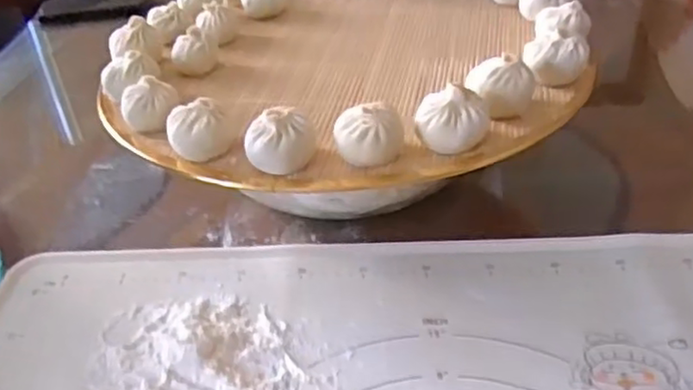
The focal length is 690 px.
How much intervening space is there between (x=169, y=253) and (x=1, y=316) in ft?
0.463

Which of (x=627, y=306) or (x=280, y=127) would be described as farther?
(x=627, y=306)

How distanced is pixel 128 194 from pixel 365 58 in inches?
10.47

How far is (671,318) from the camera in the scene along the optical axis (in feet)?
1.587

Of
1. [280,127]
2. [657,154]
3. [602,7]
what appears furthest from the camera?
[602,7]

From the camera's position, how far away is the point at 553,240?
0.567 meters

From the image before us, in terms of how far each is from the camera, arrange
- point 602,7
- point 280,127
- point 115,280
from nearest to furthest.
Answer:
point 280,127 → point 115,280 → point 602,7

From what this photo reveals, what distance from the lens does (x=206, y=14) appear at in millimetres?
610

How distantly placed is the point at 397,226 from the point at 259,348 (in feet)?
0.568

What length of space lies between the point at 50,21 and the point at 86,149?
1.203 ft

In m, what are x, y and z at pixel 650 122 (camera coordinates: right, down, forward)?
(0.298, -0.070, 0.701)

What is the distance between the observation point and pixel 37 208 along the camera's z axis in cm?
64.0

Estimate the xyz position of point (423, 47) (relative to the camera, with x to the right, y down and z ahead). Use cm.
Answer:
(6.4, -12.2, 59.2)

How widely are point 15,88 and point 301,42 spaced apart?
1.444ft

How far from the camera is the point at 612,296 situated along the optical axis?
0.506 m

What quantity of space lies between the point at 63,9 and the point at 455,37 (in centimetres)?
68.5

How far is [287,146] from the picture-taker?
1.428 ft

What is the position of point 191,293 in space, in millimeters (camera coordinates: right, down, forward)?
(-123, 78, 534)

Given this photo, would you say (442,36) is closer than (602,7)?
Yes

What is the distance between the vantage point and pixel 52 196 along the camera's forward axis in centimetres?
65.7

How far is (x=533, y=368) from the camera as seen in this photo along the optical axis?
17.98 inches

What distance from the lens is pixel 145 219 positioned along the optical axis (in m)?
0.629

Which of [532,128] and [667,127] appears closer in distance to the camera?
[532,128]
